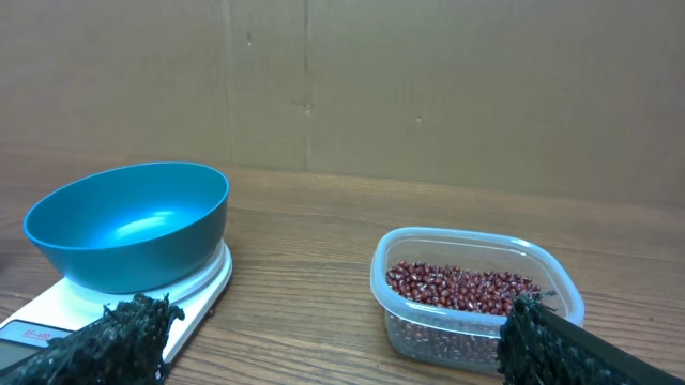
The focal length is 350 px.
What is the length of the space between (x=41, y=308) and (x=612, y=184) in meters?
0.77

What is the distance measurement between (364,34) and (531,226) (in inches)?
14.98

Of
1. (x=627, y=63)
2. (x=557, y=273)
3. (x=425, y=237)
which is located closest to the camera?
(x=557, y=273)

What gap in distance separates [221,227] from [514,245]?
27.9 centimetres

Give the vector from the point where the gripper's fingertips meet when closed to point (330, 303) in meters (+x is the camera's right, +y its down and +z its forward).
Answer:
(-0.009, 0.079, 0.254)

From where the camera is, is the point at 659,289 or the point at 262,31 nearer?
the point at 659,289

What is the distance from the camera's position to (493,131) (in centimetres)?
56.6

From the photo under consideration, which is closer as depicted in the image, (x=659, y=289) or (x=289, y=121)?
(x=659, y=289)

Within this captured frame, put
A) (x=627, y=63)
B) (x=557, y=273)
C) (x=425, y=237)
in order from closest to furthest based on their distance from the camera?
(x=557, y=273), (x=425, y=237), (x=627, y=63)

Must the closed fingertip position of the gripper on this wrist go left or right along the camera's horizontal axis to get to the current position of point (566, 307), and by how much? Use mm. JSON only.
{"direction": "right", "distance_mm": 174}

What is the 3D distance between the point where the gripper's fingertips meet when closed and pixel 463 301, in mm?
224

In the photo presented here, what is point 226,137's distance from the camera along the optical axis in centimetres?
65.4

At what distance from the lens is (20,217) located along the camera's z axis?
1.569 ft

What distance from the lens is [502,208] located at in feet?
1.78

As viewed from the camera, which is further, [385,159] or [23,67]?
[23,67]

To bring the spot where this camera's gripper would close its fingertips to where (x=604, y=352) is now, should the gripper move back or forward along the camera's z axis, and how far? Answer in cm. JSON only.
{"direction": "back", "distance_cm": 3.0}

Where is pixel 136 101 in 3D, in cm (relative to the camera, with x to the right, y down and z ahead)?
(-38.6, -17.0, 65.7)

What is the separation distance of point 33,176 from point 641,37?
982mm

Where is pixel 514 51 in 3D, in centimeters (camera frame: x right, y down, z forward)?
(26.1, -20.7, 51.5)

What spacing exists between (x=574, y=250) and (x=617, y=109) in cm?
24.7

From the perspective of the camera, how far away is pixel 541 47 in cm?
50.6

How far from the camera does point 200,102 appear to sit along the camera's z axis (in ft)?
2.08

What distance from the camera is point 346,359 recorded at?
0.953 ft

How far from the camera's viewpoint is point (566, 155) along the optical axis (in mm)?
561

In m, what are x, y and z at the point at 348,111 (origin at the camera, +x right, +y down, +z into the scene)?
(0.015, -0.134, 0.594)

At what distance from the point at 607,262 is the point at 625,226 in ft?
0.41

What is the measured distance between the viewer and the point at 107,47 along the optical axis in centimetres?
62.3
